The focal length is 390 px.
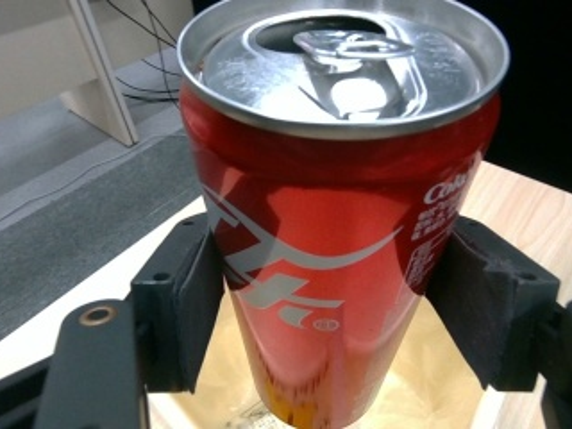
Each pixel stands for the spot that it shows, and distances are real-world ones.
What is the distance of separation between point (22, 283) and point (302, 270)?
144.9 centimetres

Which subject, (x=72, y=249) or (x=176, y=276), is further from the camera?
(x=72, y=249)

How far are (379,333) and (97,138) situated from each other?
1932mm

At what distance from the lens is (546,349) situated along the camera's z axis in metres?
0.067

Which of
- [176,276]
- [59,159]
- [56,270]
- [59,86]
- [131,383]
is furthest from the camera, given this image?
[59,159]

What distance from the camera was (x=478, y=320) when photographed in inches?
3.14

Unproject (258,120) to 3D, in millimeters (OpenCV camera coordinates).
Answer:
(-4, -13, 54)

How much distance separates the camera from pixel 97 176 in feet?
5.200

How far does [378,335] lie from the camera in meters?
0.089

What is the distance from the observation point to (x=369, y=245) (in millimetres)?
66

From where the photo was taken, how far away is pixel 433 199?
62 millimetres

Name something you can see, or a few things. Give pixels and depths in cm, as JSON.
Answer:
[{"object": "red can", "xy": [338, 215], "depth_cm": 6.1}]

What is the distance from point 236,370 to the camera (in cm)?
30.6

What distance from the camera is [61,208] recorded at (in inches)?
57.66

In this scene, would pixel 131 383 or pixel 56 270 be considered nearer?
pixel 131 383

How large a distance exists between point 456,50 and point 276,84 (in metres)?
0.035

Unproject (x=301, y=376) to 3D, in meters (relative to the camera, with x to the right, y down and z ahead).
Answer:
(0.004, 0.041, 0.098)

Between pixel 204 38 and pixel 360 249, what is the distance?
49mm
